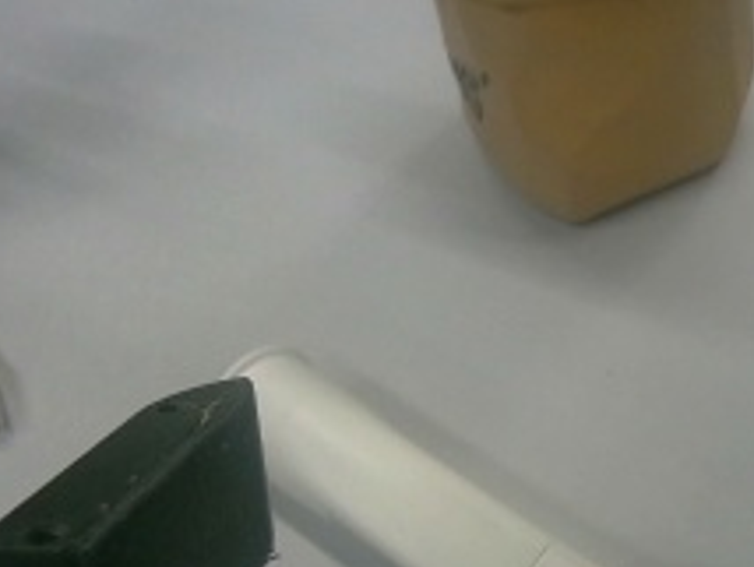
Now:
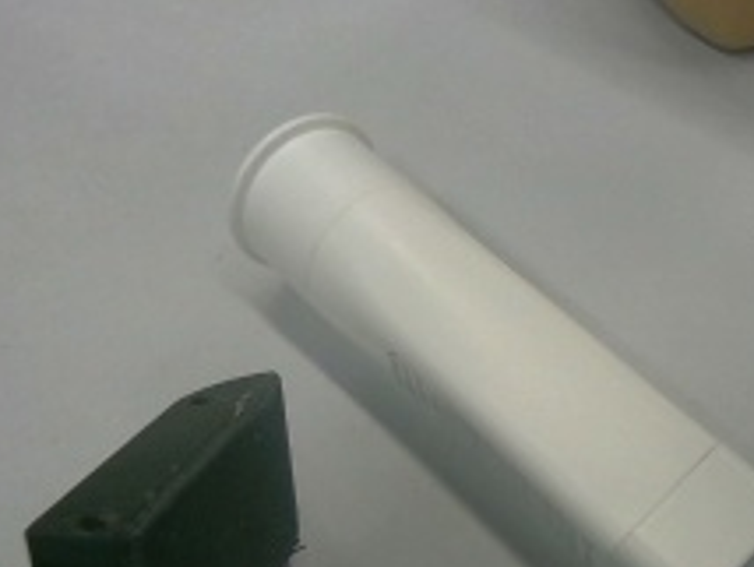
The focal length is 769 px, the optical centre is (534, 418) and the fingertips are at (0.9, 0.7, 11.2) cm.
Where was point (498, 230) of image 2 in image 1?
[414, 398]
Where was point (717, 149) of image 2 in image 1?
[571, 303]
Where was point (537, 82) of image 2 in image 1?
[434, 275]
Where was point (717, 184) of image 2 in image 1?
[573, 332]
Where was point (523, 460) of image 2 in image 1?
out of view
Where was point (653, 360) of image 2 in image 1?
[533, 480]
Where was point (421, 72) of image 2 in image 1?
[349, 282]
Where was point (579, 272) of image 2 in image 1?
[474, 421]
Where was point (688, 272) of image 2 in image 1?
[556, 406]
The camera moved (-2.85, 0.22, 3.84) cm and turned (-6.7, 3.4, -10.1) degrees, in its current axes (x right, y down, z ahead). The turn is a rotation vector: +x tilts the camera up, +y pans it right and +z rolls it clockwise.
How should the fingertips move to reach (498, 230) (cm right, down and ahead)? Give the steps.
Same point in image 1: (414, 398)
Lens distortion: small
With the camera's turn undone = (414, 398) rotated by (6.7, -3.4, 10.1) degrees = (379, 282)
Disparity in x = 379 - 498 = -119 px
Pixels from centre = 379 - 534 = -155 px
Depth = (focal length * move right - pixels from centre * move ahead) / disparity = (769 * (-2.85) - (-155) * 3.84) / (-119) = (-2191.65 - (-595.2)) / (-119) = -1596.45 / (-119) = 13.4 cm
Right of the camera = (x - centre x) * depth / focal length = (498 - 534) * 13.4 / 769 = -0.6 cm
Down from the camera = (y - centre y) * depth / focal length = (230 - 418) * 13.4 / 769 = -3.3 cm
Offset = (right, down, depth) - fingertips = (-0.6, -3.3, 13.4) - (0.9, 0.7, 11.2) = (-1.5, -4.0, 2.2) cm
Between the fingers? no
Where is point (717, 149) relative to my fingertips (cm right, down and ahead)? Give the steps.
Same point in image 1: (571, 303)
Lens distortion: small
With the camera's turn undone = (571, 303) rotated by (6.7, -3.4, 10.1) degrees = (554, 214)
Disparity in x = 554 - 717 = -163 px
Pixels from centre = 554 - 534 = 20 px
Depth = (focal length * move right - pixels from centre * move ahead) / disparity = (769 * (-2.85) - 20 * 3.84) / (-163) = (-2191.65 - 76.8) / (-163) = -2268.45 / (-163) = 13.9 cm
Right of the camera = (x - centre x) * depth / focal length = (717 - 534) * 13.9 / 769 = 3.3 cm
Down from the camera = (y - centre y) * depth / focal length = (149 - 418) * 13.9 / 769 = -4.9 cm
Offset = (right, down, depth) - fingertips = (3.3, -4.9, 13.9) - (0.9, 0.7, 11.2) = (2.4, -5.6, 2.7) cm
Between the fingers? no
